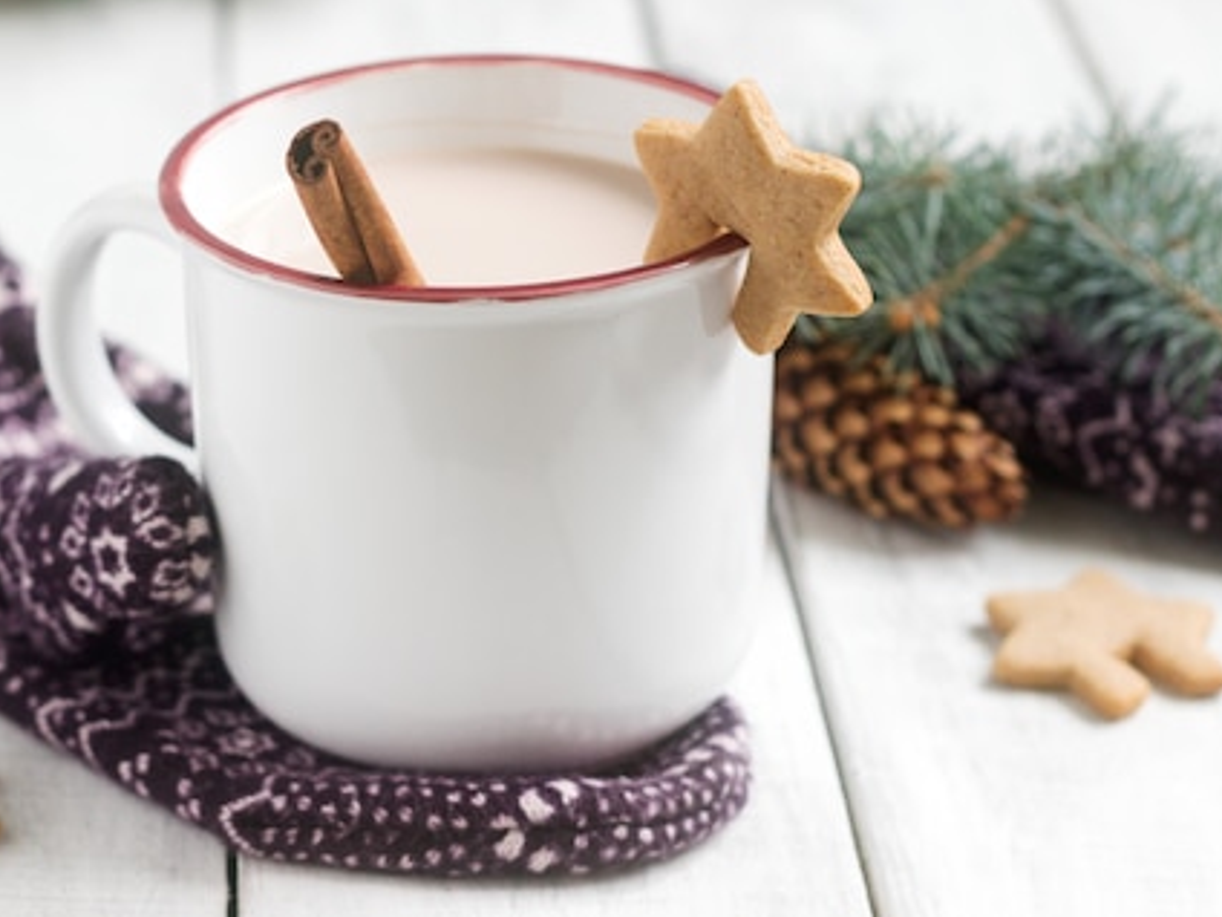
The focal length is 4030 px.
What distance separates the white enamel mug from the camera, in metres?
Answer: 0.560 m
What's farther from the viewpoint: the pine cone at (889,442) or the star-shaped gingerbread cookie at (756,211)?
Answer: the pine cone
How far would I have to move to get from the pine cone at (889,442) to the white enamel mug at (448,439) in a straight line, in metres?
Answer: 0.125 m
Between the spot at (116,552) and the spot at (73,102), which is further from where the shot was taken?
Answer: the spot at (73,102)
